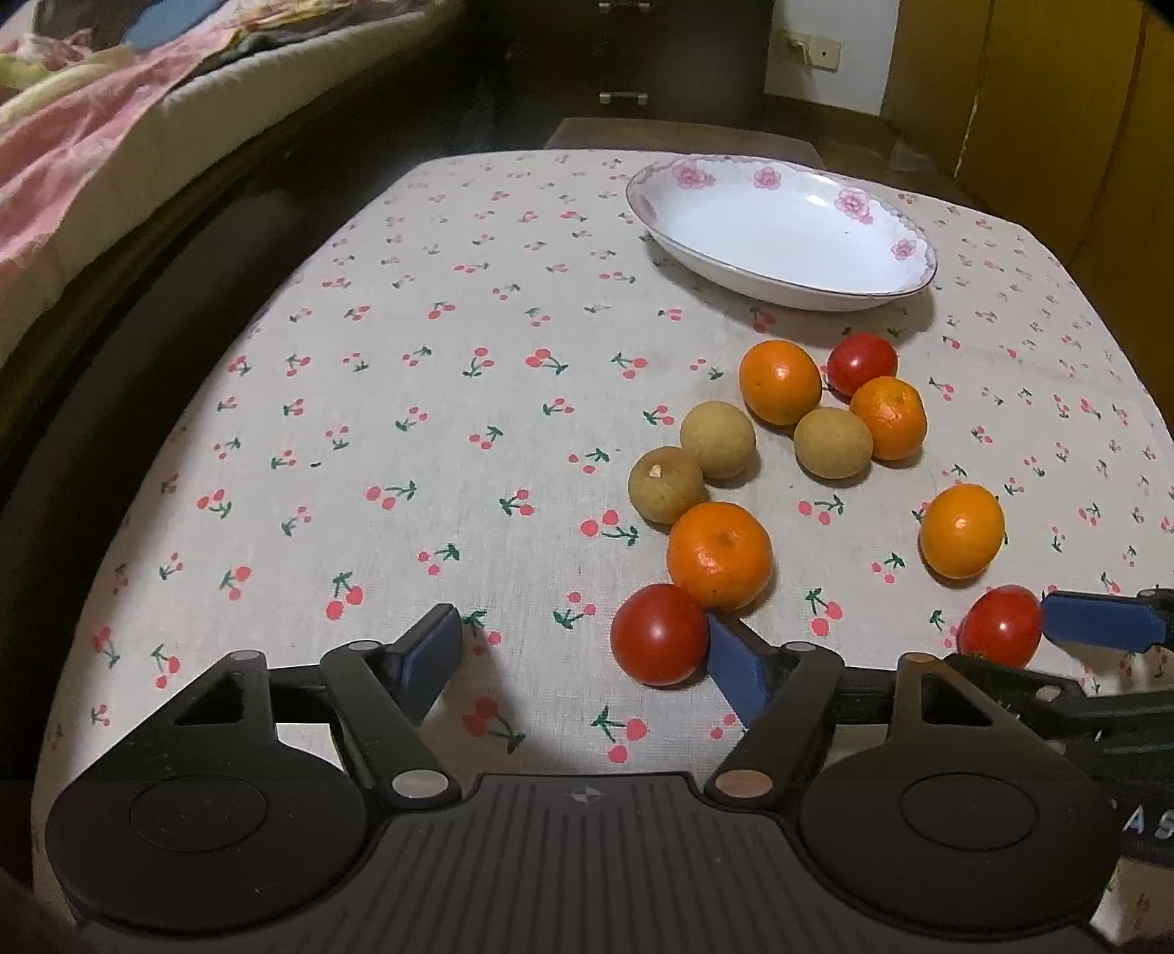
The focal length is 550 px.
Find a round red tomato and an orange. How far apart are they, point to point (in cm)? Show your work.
Round red tomato: pixel (658, 627), depth ≈ 14.5 cm
Orange: pixel (719, 558), depth ≈ 15.8 cm
Difference in the image plane ≈ 2.6 cm
Depth difference = 15.8 − 14.5 = 1.3 cm
Distance = √(difference in the image plane² + depth difference²) = √(2.6² + 1.3²) = 2.9 cm
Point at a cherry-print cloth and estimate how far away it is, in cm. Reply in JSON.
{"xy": [430, 422], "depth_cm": 22.0}
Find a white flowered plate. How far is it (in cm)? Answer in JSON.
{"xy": [772, 230], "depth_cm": 31.1}
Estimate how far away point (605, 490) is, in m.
0.201
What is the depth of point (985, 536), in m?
0.157
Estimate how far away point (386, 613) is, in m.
0.171
